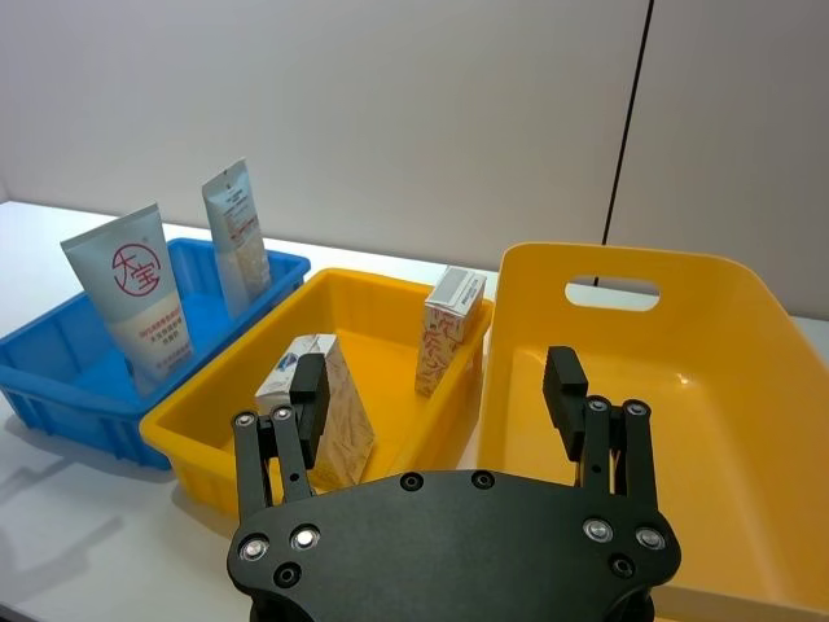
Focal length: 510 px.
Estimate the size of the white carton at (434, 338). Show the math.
Actual span ≈ 10.0 cm
Edge pixels: (415, 377), (468, 271)
Apparent span = √((468 − 415)² + (377 − 271)²) = 119 px
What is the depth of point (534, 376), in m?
0.47
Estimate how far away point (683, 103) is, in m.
0.49
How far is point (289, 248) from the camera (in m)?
0.71
